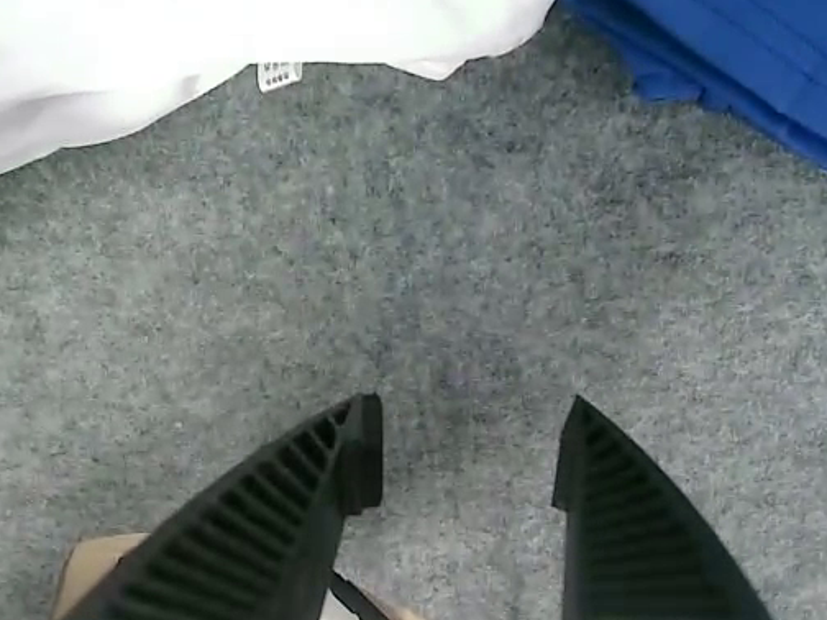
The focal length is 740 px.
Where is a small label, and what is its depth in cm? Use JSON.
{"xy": [279, 76], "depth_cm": 20.8}
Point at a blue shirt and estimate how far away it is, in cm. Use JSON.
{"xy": [775, 33], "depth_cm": 18.4}
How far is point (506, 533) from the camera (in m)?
0.260
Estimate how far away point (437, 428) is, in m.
0.246
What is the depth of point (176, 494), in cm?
25.5
